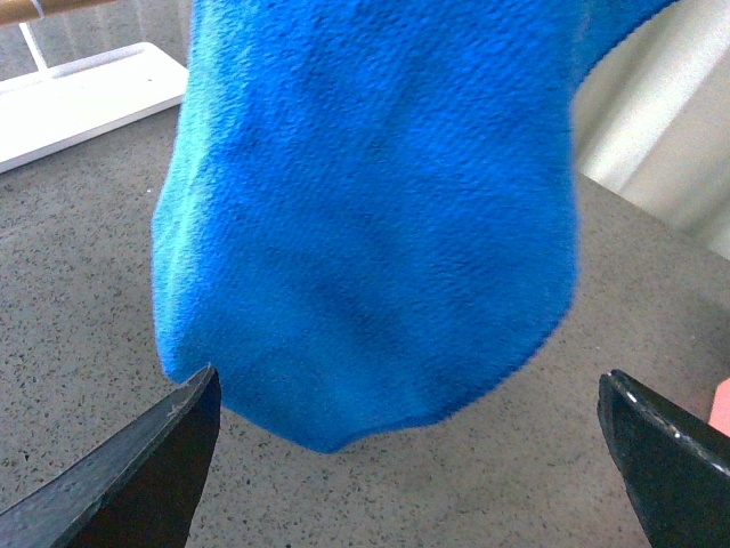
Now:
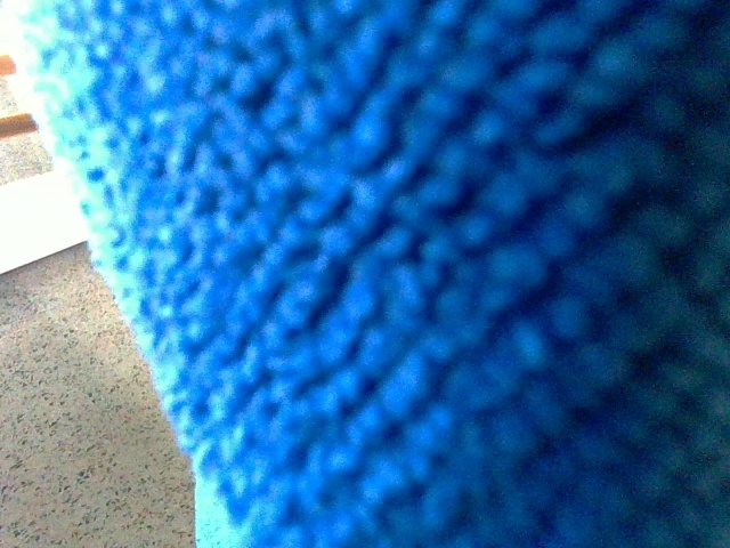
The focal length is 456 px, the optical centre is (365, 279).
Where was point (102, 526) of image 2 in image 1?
hidden
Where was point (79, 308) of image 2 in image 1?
[139, 175]
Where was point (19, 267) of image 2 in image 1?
[79, 139]
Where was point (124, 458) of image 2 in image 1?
hidden
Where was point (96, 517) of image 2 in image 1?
hidden
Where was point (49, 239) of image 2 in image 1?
[101, 114]
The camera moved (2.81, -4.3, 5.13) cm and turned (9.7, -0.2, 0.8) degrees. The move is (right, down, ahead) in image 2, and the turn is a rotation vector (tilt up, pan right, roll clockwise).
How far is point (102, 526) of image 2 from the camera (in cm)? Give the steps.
Match in image 1: hidden, so can't triangulate
Depth ≈ 25.1 cm
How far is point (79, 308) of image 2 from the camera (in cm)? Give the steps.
Match in image 1: (139, 175)
Lens distortion: small
Without the rotation = (139, 175) rotated by (-9.7, 0.2, -0.8) degrees = (145, 257)
Disparity in x = 145 - 79 = 66 px
Pixels from centre = 145 - 365 = -220 px
Depth = (focal length * move right - pixels from centre * move ahead) / disparity = (456 * 2.81 - (-220) * 5.13) / 66 = (1281.36 - (-1128.6)) / 66 = 2409.96 / 66 = 36.5 cm
